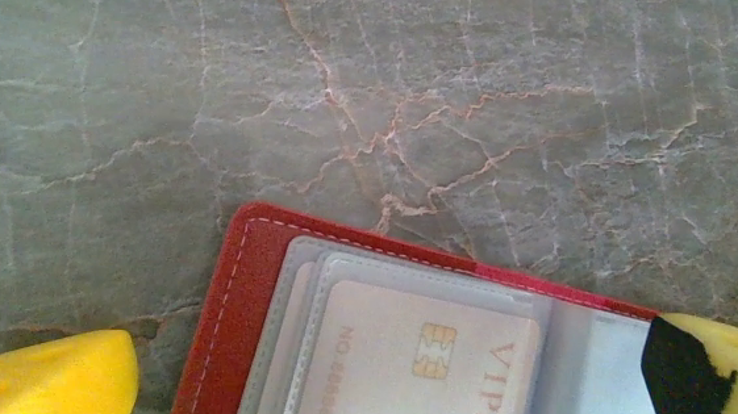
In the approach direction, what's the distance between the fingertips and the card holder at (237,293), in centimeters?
1.3 centimeters.
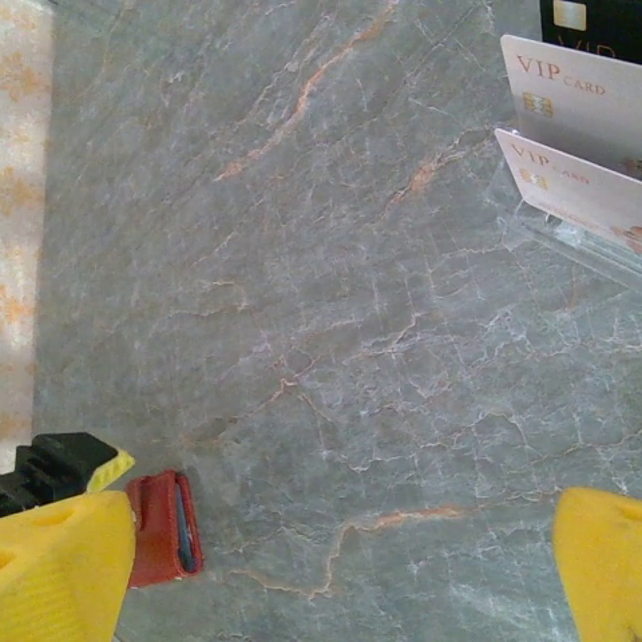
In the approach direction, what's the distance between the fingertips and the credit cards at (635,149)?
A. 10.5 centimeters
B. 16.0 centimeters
A. 10.5 centimeters
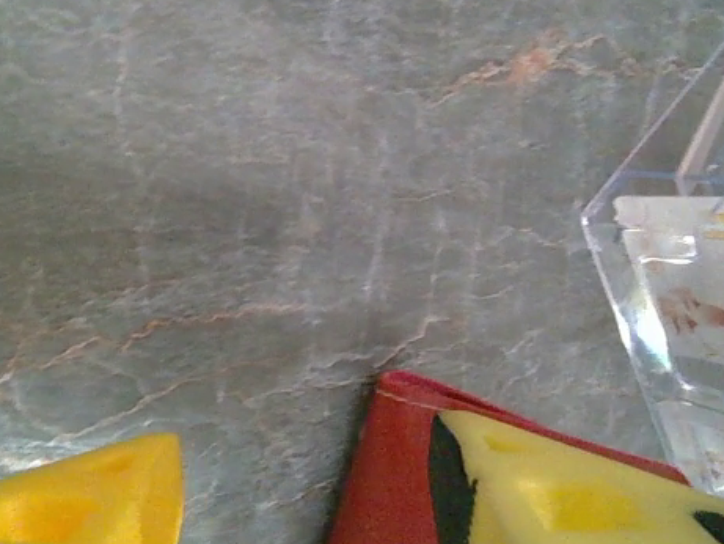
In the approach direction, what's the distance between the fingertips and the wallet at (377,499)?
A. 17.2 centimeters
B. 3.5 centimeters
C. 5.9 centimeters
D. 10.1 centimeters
B. 3.5 centimeters
